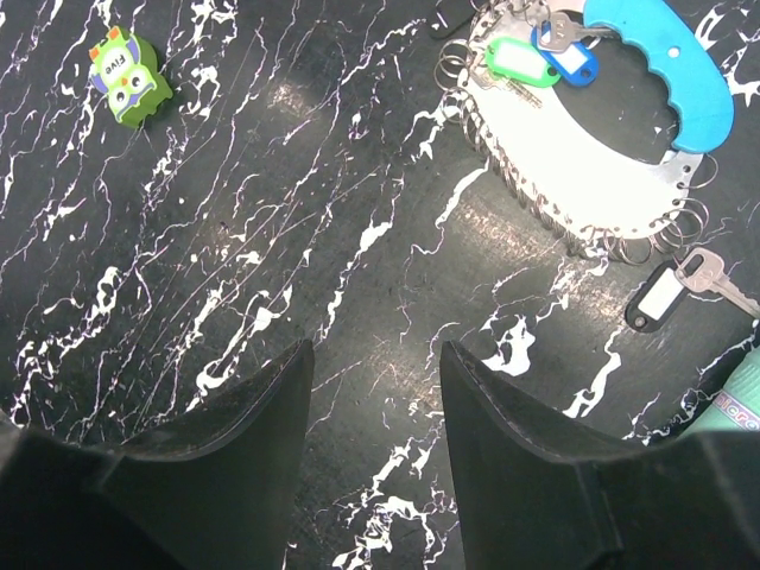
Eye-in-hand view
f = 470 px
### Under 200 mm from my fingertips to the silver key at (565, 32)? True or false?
false

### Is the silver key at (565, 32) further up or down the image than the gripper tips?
up

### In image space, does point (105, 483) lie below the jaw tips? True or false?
true

